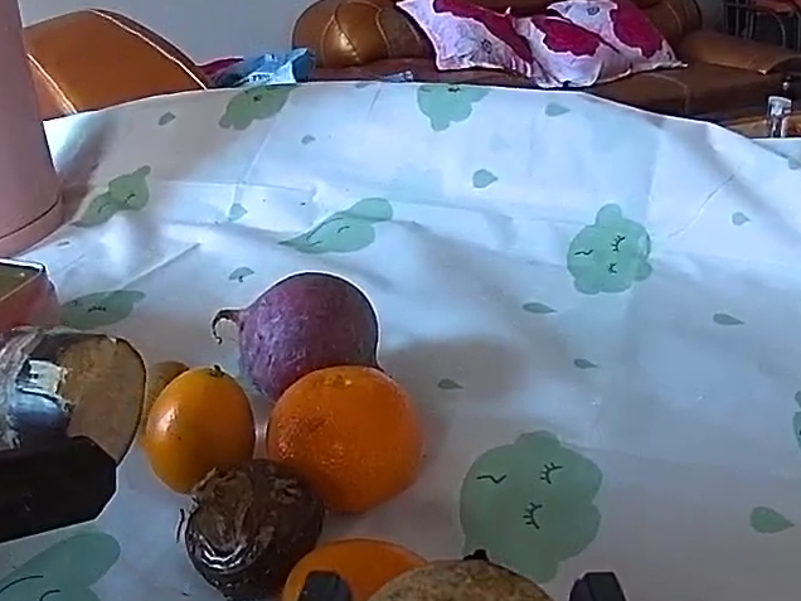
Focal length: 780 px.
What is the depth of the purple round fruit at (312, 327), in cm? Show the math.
Real size ~ 4.7 cm
Endpoints: (240, 352), (371, 308)
Size in the image = sqrt((371 - 240)**2 + (352 - 308)**2) = 138 px
Distance from the camera = focal length * real size / size in the image = 780 * 4.7 / 138 = 26.6 cm
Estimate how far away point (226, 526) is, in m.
0.194
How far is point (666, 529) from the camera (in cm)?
22.1
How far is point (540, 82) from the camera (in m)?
2.379
